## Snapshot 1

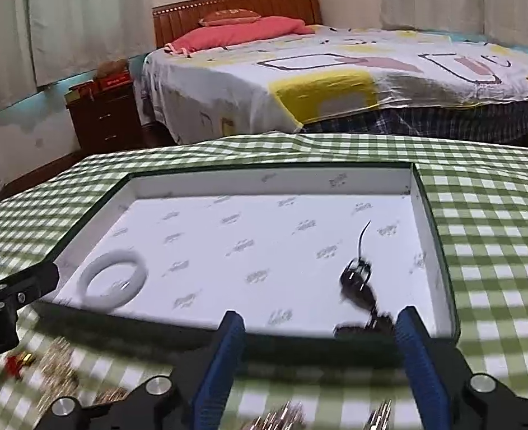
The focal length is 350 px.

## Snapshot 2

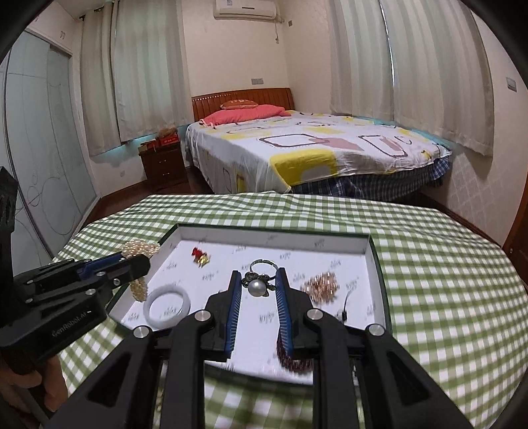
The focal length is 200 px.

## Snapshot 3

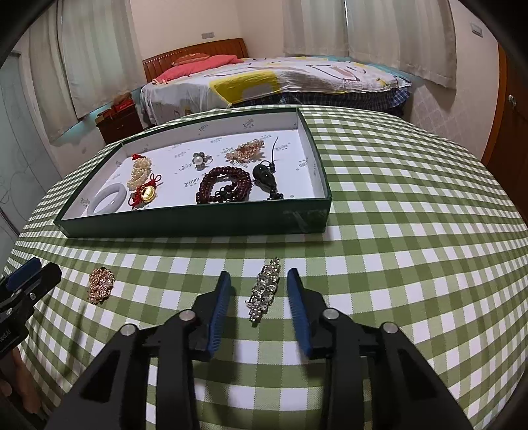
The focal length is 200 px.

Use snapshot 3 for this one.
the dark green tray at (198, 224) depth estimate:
0.15 m
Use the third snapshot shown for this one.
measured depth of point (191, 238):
0.16 m
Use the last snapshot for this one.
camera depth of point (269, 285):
0.12 m
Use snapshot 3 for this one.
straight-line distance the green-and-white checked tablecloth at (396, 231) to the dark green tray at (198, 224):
0.16 m
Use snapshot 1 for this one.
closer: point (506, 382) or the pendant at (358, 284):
point (506, 382)
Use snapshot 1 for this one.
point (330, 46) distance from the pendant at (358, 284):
1.08 m
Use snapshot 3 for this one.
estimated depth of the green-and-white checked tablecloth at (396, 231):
0.14 m
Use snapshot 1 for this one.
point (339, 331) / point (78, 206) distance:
0.40 m
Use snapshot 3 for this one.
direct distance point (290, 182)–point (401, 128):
0.31 m
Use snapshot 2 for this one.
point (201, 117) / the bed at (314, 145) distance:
1.96 m
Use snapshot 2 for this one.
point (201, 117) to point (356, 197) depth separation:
1.47 m
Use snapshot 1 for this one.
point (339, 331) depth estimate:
0.20 m
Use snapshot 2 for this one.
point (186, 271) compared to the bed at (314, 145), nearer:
point (186, 271)
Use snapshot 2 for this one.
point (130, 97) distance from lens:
1.60 m
